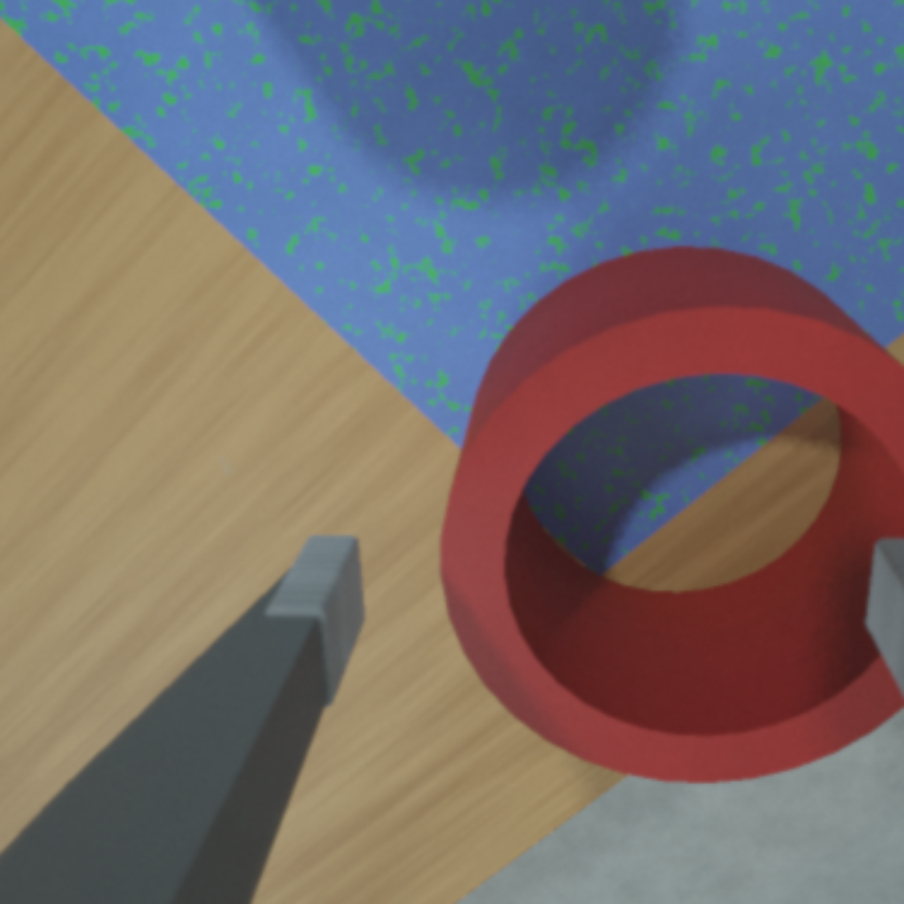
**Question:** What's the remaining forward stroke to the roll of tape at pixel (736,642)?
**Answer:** 4 centimetres

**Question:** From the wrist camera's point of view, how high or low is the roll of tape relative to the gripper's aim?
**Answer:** 4 centimetres down

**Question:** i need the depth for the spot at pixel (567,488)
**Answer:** 21 centimetres

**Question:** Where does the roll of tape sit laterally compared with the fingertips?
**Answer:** 3 centimetres to the right

